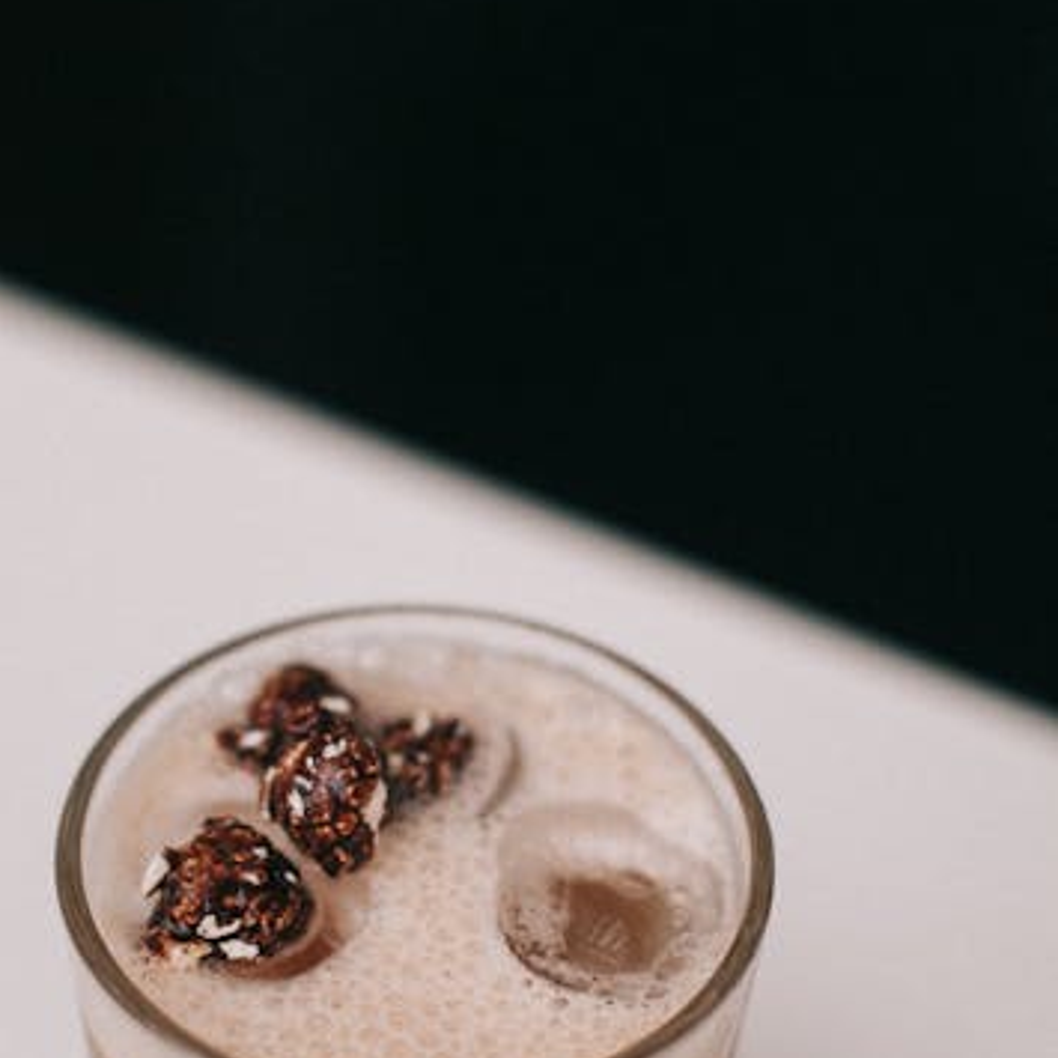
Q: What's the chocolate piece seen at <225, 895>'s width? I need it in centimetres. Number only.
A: 1.9
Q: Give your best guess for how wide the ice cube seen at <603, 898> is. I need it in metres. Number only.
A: 0.027
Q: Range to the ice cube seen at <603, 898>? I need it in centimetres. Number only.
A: 50.0
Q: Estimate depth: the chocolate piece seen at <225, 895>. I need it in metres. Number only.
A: 0.482
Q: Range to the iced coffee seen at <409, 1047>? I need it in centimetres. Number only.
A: 47.7
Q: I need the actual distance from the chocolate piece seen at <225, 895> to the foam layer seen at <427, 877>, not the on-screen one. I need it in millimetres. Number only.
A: 30
